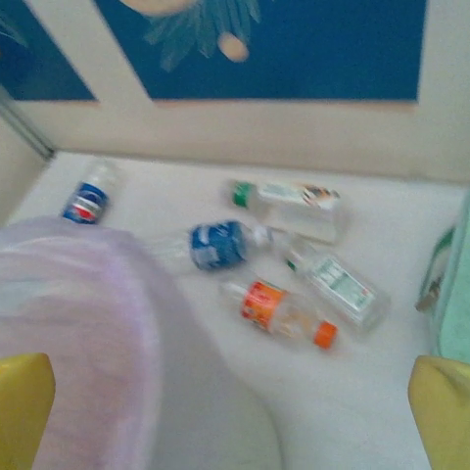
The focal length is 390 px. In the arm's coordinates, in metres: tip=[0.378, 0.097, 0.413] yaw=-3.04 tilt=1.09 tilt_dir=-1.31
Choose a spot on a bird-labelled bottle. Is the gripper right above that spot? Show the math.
Bird-labelled bottle: at (281, 312)
Spot straight below the gripper: (337, 468)
Gap right in the image ≈ -0.041 m
Gap up in the image ≈ 0.165 m
Image right, in the arm's axes = (cos(yaw), sin(yaw)) = (cos(-3.04), sin(-3.04)) = (-0.995, -0.101)
Image up, in the arm's axes = (-sin(yaw), cos(yaw)) = (0.101, -0.995)
Move = gap right * image right + gap up * image up = -0.041 * (-0.995, -0.101) + 0.165 * (0.101, -0.995) = (0.057, -0.160) m
Target = tip + move = (0.378, 0.097) + (0.057, -0.160) = (0.435, -0.063) m
Distance to move = sqrt(0.057^2 + (-0.160)^2) = 0.170 m
Lined up (within 0.02 m)? 0.170 >= 0.02, so no
